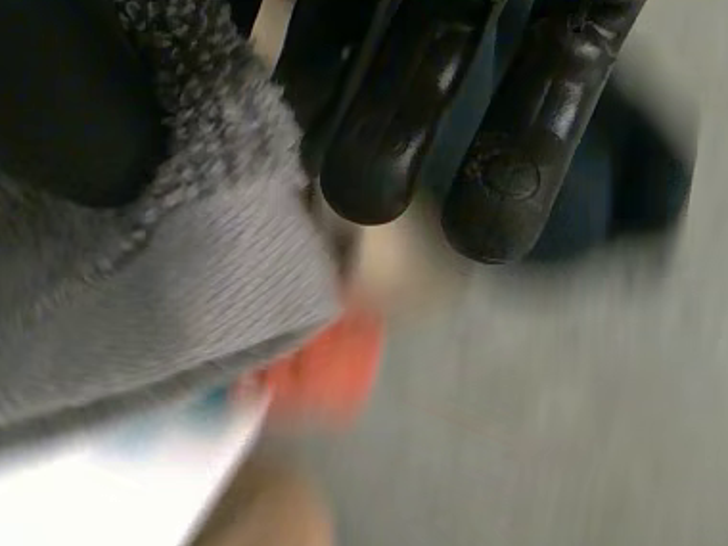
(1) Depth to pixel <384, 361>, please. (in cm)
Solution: That's 78.1 centimeters.
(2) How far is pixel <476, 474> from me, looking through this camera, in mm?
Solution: 802 millimeters or so.
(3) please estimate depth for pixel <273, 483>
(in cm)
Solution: I'd say 58.7 centimeters.
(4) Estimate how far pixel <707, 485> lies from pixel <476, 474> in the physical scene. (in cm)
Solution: That's roughly 20.9 centimeters.
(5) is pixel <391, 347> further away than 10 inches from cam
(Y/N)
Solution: Y
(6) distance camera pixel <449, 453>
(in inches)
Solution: 31.5 inches or so.
